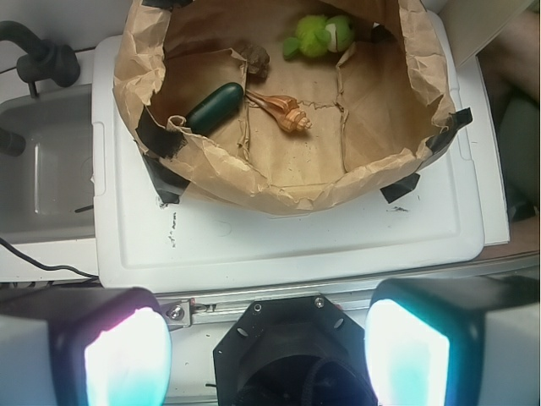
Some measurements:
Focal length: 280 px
- depth from camera for the surface at (474, 100)
- Roughly 11.7 inches.
- How far away from the viewer does the surface at (397, 99) sit?
- Roughly 11.4 inches.
- Find the depth of the surface at (420, 225).
- Roughly 11.1 inches.
- Estimate how far from the lens the surface at (55, 45) is.
- Roughly 11.1 inches.
- From the camera, how far is the surface at (395, 40)?
- Roughly 10.9 inches.
- What depth does the camera see the surface at (211, 16) at?
- Roughly 10.8 inches.
